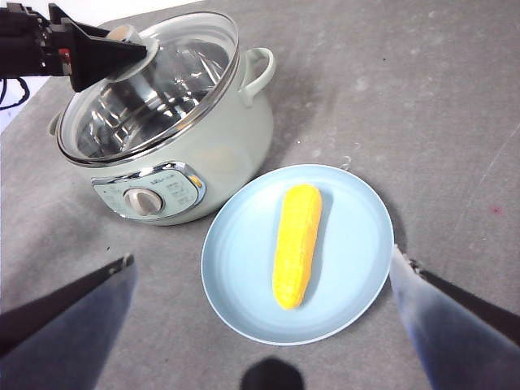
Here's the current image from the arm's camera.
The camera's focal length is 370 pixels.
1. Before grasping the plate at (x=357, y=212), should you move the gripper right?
yep
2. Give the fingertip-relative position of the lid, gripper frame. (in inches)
The move is 3.9 in left, 2.9 in up and 16.3 in forward.
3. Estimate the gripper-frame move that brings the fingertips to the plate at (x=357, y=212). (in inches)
The fingertips will meet the plate at (x=357, y=212) after a gripper-frame move of 3.8 in right, 3.4 in down and 9.3 in forward.
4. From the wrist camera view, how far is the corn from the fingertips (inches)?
About 8.6 in.
